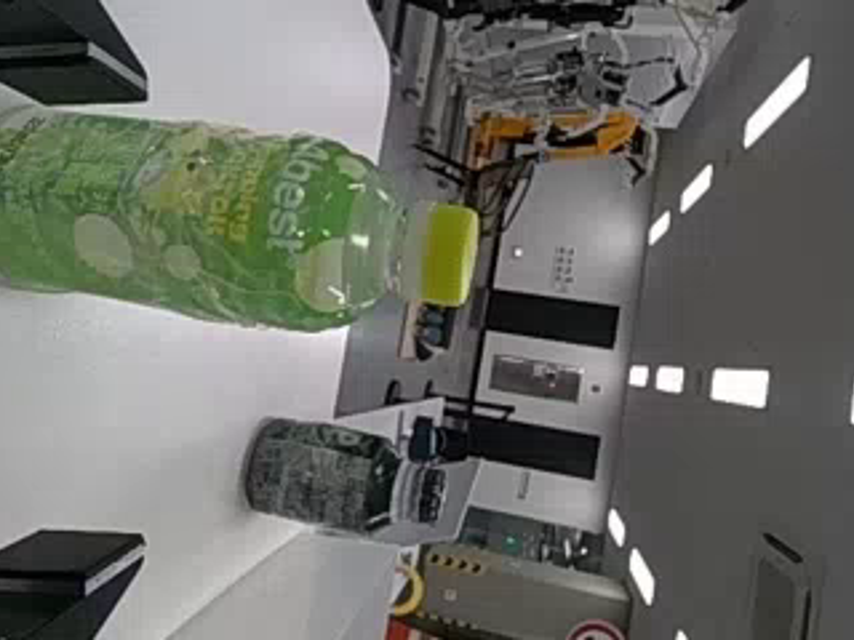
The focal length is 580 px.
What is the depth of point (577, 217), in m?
8.42
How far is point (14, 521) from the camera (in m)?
0.21
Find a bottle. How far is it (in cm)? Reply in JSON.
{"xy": [217, 222], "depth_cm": 15.4}
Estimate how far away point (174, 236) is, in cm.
15.7
